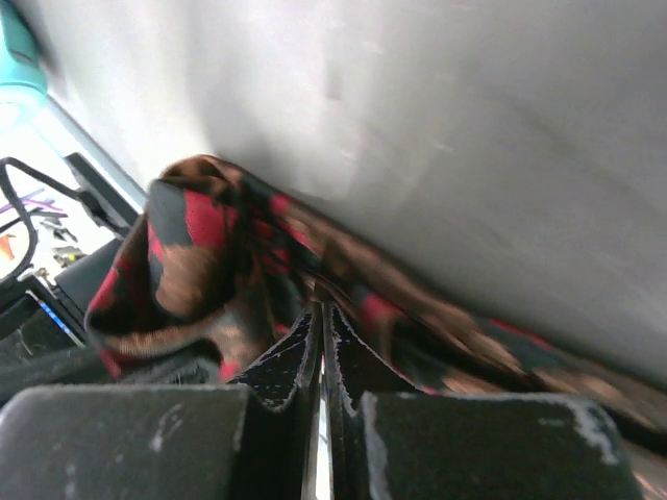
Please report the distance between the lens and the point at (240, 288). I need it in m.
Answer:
0.115 m
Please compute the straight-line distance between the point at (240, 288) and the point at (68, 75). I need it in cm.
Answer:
17.8 cm
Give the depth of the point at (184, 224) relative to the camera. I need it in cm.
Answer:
10.4 cm
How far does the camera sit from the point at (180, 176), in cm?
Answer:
13.0 cm
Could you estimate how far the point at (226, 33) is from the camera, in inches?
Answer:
3.9 in
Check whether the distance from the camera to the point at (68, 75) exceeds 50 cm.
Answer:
no
